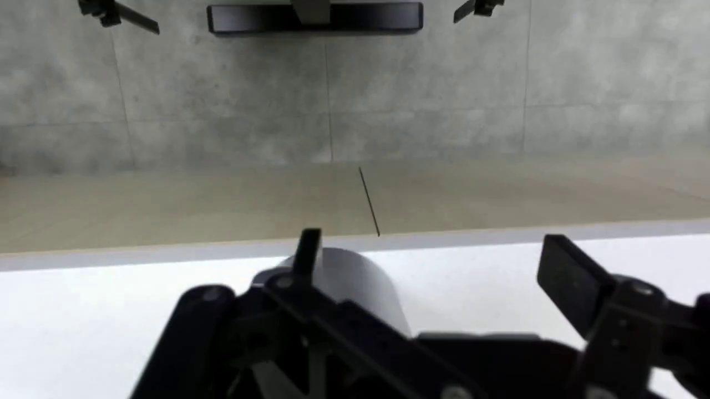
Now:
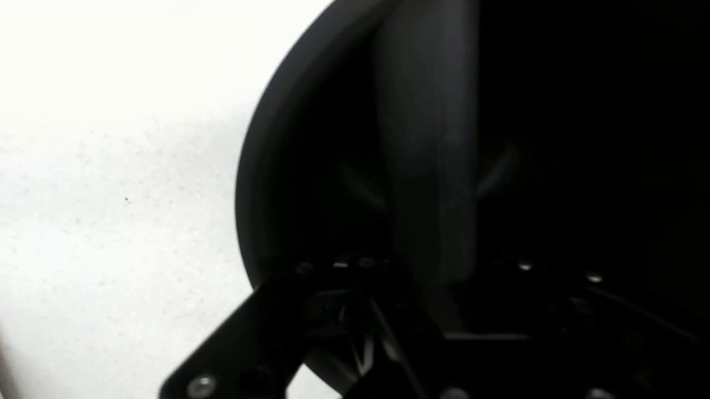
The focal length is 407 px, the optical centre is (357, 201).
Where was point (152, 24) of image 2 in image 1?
[167, 284]
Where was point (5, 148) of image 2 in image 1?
[84, 357]
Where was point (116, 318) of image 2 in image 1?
out of view
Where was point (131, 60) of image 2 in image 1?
[156, 302]
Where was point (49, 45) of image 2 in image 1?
[112, 301]
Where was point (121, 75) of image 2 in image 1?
[151, 311]
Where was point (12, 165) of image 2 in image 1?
[87, 367]
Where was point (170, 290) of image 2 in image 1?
out of view
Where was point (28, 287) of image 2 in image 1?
out of view
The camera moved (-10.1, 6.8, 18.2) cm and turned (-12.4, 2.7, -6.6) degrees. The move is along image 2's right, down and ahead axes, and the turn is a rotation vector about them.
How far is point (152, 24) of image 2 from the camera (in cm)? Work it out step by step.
Match in image 1: (167, 284)
Lens distortion: small
Corrected for the turn = (167, 284) rotated by (12.4, -2.7, 6.6) degrees = (143, 172)
Disparity in y = 172 − 24 = 148 px
Pixels from centre = 172 − 201 = -29 px
Depth = (focal length × move down − pixels from centre × move ahead) / disparity = (407 × 6.8 − (-29) × 18.2) / 148 = (2767.6 − (-527.8)) / 148 = 3295.4 / 148 = 22.3 cm
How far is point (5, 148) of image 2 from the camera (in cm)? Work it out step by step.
Match in image 1: (84, 357)
Lens distortion: small
Corrected for the turn = (84, 357) rotated by (12.4, -2.7, 6.6) degrees = (59, 234)
Disparity in y = 234 − 148 = 86 px
Pixels from centre = 234 − 201 = 33 px
Depth = (focal length × move down − pixels from centre × move ahead) / disparity = (407 × 6.8 − 33 × 18.2) / 86 = (2767.6 − 600.6) / 86 = 2167 / 86 = 25.2 cm
